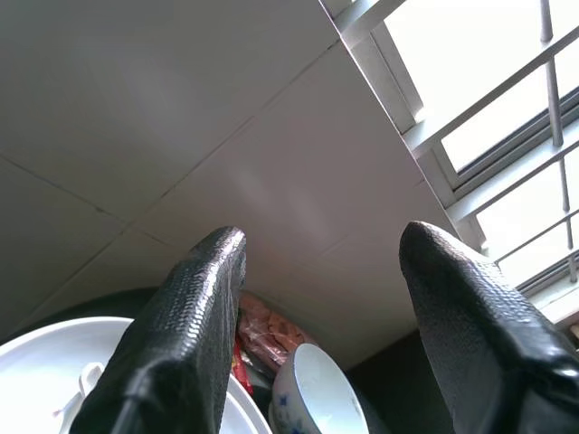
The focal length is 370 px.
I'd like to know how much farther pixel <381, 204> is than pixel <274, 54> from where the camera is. around 16.1 cm
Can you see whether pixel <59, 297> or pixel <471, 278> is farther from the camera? pixel <59, 297>
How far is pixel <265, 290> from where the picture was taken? around 48.0 cm
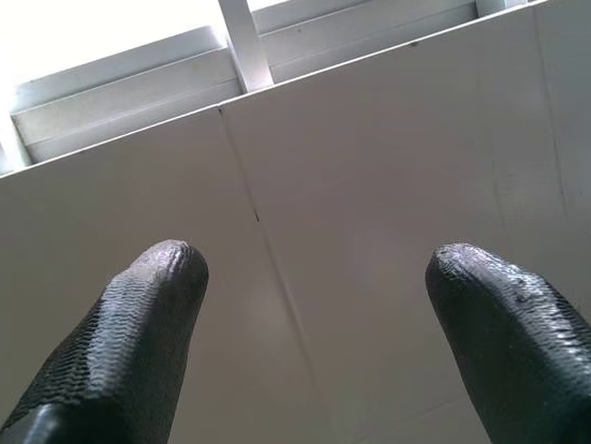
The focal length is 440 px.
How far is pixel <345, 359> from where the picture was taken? around 28.4 cm
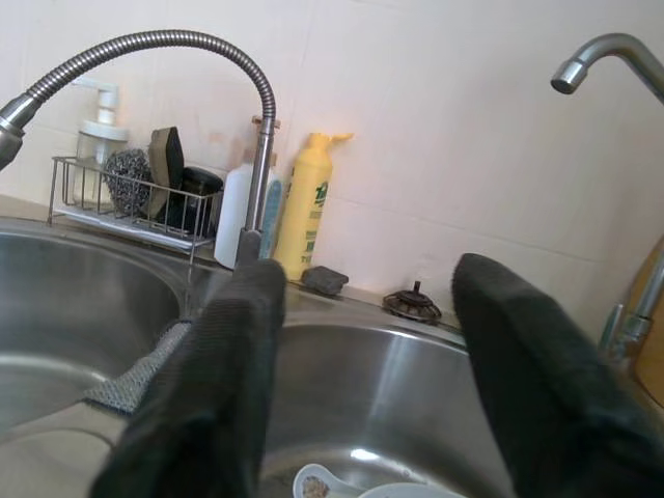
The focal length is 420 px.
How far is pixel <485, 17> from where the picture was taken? around 48.0 cm
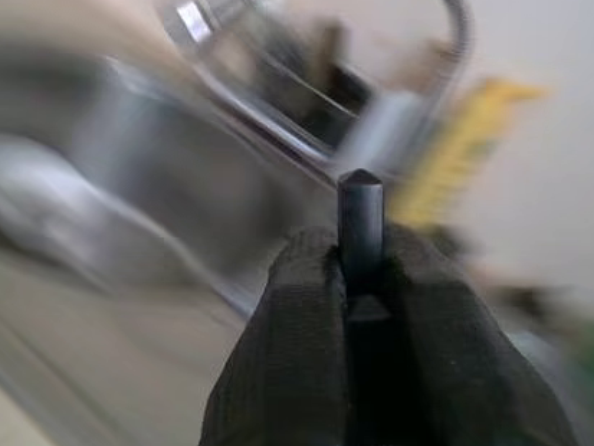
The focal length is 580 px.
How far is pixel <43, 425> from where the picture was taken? around 26.7 cm
